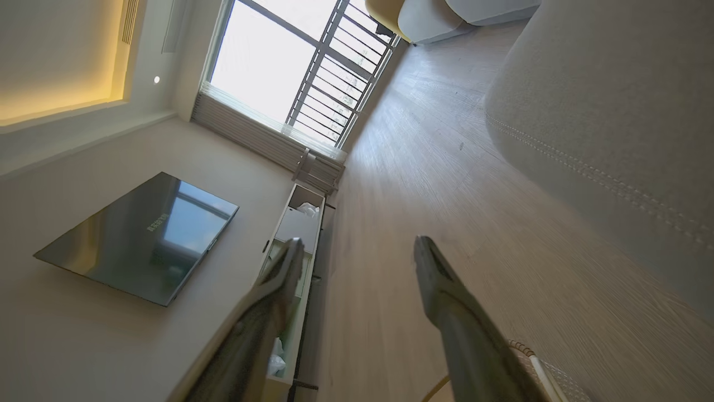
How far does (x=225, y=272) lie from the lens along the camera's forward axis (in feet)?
6.575

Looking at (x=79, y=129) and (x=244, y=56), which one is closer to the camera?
(x=79, y=129)

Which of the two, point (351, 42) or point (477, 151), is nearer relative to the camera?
point (477, 151)

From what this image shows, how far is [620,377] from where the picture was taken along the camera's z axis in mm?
397

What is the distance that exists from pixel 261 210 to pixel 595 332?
2707mm

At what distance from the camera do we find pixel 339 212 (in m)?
2.682

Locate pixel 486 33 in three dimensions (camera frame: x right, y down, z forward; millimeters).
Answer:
(645, -832, 1350)

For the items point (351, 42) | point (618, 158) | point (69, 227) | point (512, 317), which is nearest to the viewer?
point (618, 158)

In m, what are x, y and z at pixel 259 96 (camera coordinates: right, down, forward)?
(-1.291, -1.400, 3.665)

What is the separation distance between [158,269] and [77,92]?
204.7 cm

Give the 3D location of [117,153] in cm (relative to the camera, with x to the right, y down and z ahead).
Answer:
(-223.2, -45.3, 253.0)

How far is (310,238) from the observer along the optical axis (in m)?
2.246

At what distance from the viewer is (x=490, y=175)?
883mm

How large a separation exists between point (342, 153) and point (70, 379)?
3159 mm

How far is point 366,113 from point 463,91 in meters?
2.388

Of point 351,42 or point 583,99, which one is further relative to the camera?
point 351,42

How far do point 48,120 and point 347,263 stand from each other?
8.810ft

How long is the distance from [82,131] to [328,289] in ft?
9.011

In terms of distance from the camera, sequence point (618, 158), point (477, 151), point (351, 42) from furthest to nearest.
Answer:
point (351, 42), point (477, 151), point (618, 158)

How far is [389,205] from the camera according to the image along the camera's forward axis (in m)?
1.589

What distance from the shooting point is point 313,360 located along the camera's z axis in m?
1.610

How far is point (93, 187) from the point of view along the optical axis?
2085 millimetres

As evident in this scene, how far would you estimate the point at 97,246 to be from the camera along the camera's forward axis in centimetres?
162.6
